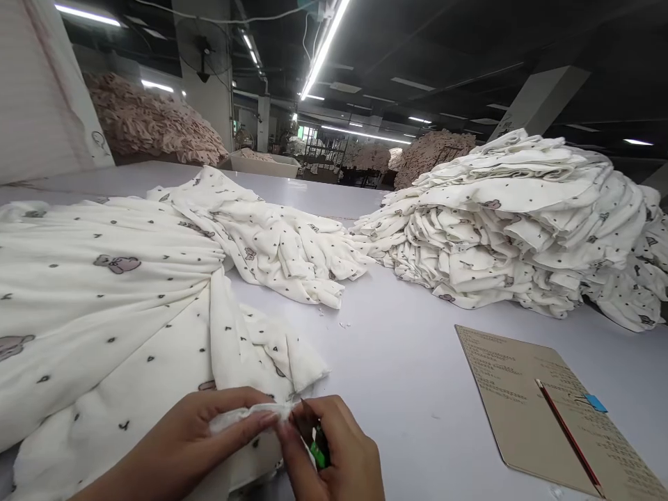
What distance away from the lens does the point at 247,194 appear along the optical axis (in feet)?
2.093

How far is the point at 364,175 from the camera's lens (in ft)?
20.490

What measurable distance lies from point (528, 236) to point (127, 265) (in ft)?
2.617

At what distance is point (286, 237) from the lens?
604 mm

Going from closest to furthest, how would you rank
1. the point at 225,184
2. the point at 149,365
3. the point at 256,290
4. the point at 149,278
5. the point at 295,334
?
the point at 149,365, the point at 149,278, the point at 295,334, the point at 256,290, the point at 225,184

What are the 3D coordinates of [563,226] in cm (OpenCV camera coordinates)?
(49.9, -7.1, 48.6)

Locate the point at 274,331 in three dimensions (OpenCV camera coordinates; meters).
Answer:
(-0.110, 0.197, 0.398)

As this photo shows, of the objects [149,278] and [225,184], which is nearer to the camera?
[149,278]

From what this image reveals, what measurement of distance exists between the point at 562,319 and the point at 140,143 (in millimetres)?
3748

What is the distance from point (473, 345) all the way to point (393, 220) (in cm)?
52.4

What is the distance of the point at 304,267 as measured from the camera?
0.595 meters

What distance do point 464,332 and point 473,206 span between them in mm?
430

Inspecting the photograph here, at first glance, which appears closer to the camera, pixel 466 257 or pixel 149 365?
pixel 149 365

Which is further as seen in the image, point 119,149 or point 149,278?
point 119,149

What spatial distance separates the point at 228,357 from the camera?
0.863 ft

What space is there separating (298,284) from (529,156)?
684 mm

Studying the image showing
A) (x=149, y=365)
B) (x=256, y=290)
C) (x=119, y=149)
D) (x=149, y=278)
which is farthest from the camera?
(x=119, y=149)

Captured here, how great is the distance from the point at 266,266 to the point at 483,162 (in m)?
0.686

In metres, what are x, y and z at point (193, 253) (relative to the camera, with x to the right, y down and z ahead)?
(-0.280, 0.007, 0.425)

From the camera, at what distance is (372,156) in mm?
5738

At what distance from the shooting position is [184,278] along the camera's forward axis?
39.5cm

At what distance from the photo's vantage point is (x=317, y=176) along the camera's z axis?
5624mm

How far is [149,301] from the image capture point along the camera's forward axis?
1.065 feet
